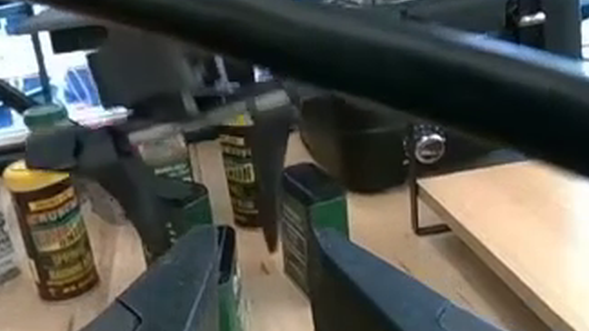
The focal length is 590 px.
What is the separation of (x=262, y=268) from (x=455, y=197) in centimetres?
15.1

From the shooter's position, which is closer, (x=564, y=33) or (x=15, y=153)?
(x=564, y=33)

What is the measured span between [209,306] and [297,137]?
652 millimetres

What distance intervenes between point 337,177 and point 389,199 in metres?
0.061

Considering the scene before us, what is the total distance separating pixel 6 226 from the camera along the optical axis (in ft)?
1.495

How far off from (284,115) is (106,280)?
241 mm

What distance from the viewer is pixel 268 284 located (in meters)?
0.438

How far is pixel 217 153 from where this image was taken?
699 millimetres

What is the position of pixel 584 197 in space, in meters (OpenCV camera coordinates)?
(0.189, 0.021, 0.419)

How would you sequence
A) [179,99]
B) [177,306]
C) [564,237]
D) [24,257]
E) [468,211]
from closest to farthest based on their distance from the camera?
1. [177,306]
2. [179,99]
3. [564,237]
4. [468,211]
5. [24,257]

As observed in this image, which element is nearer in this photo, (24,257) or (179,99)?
(179,99)

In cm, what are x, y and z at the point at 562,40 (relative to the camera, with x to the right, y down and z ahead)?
(23.0, -10.9, 54.4)

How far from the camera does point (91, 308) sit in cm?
42.3

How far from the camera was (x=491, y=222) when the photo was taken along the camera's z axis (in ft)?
1.316

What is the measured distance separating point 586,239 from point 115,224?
38.5cm

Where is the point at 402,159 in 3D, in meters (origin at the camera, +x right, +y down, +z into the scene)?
(0.095, -0.006, 0.551)

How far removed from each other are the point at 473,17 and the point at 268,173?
0.959 ft

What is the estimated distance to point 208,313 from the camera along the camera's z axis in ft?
0.268

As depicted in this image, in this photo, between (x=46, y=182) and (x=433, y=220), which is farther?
(x=433, y=220)

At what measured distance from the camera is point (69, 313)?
41.7 cm

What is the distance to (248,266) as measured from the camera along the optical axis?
463 mm

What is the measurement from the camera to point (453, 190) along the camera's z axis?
0.451 metres

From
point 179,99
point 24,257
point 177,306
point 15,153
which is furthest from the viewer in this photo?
point 15,153
